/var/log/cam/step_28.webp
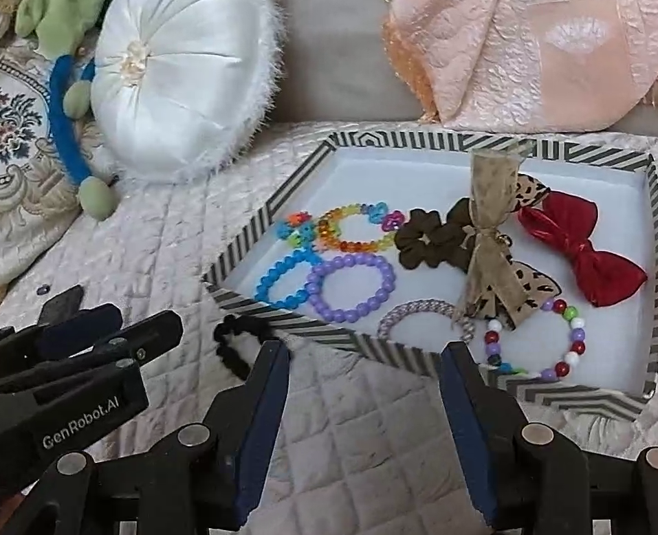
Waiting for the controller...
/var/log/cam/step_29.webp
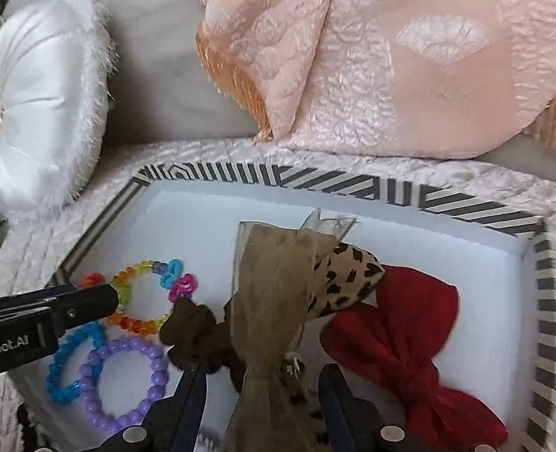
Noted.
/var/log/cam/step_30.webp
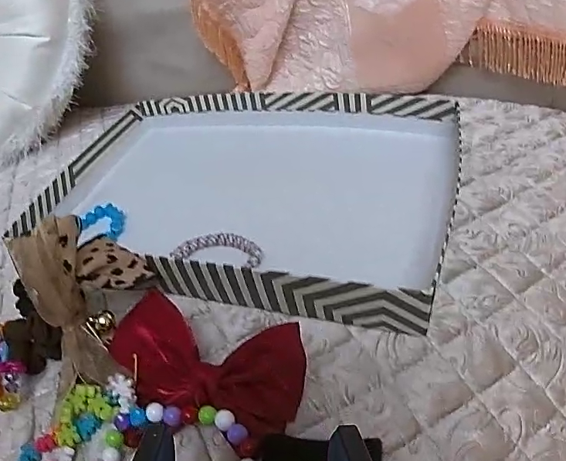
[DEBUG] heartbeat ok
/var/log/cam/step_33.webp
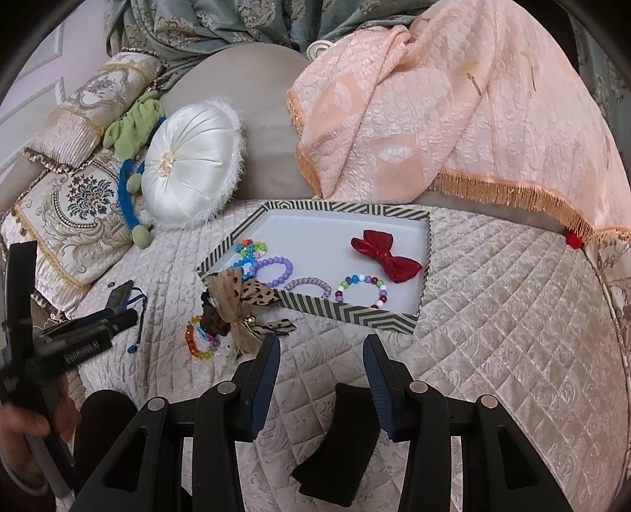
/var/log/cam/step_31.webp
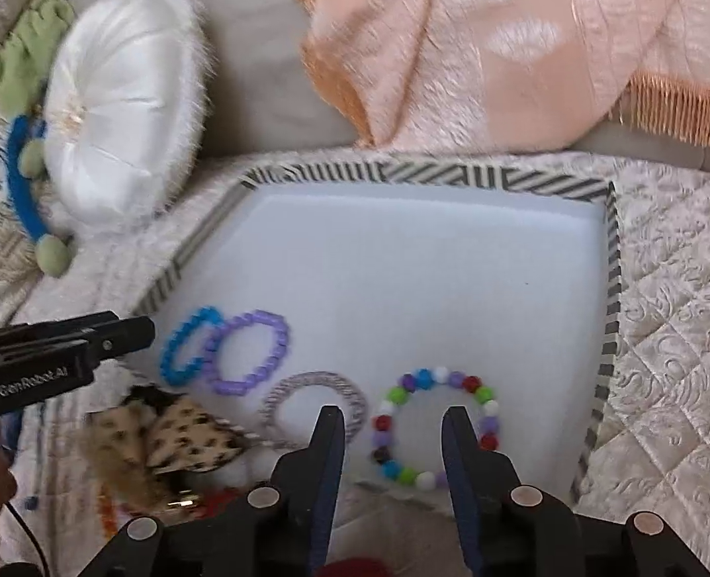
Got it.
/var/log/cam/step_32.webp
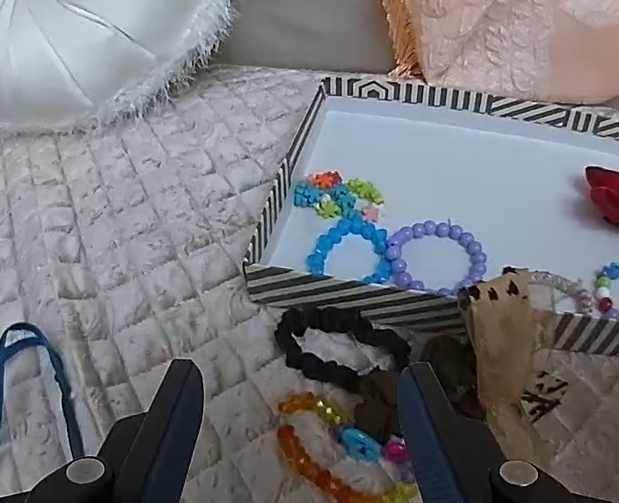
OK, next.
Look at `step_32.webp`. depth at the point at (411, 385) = 11 centimetres
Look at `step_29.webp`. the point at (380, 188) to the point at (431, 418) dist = 14 centimetres
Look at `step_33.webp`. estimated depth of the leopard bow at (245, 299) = 26 centimetres
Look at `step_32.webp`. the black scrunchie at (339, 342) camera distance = 29 centimetres
